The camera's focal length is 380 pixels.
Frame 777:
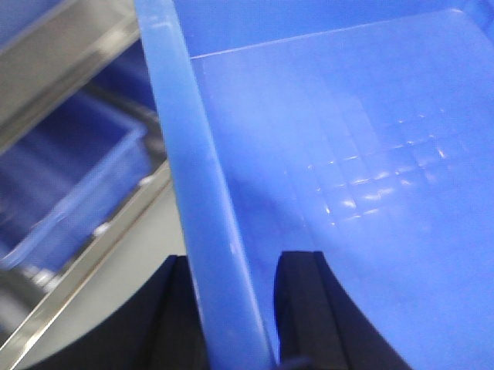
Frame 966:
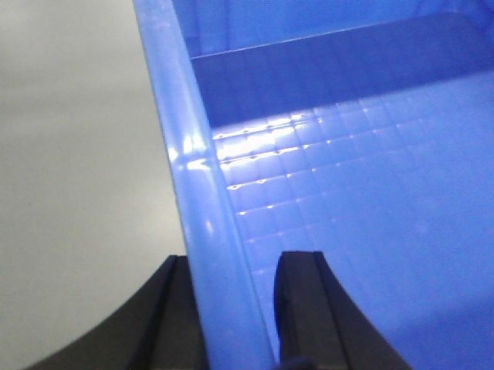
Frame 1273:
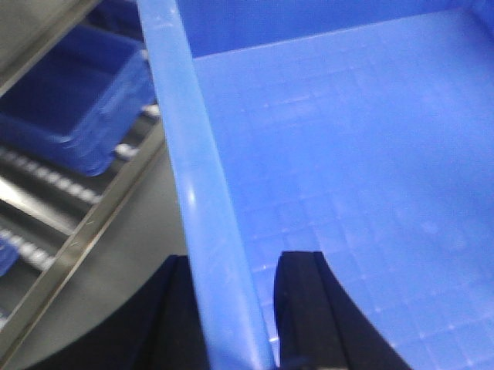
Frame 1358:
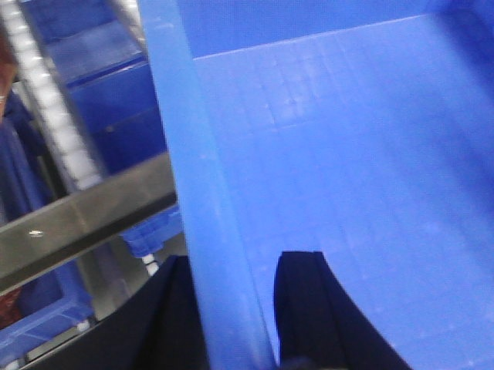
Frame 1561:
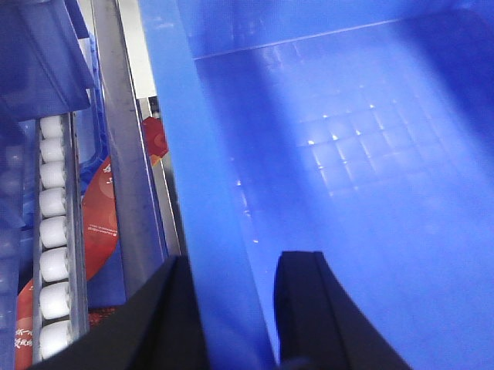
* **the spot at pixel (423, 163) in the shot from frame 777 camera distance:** 28.9 cm
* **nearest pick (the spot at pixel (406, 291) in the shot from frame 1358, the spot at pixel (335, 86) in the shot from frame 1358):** the spot at pixel (406, 291) in the shot from frame 1358
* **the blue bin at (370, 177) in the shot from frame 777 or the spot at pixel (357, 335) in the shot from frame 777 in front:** the spot at pixel (357, 335) in the shot from frame 777
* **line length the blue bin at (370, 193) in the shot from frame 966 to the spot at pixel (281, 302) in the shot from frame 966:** 19.1 cm
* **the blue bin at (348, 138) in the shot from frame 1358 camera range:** 29.5 cm
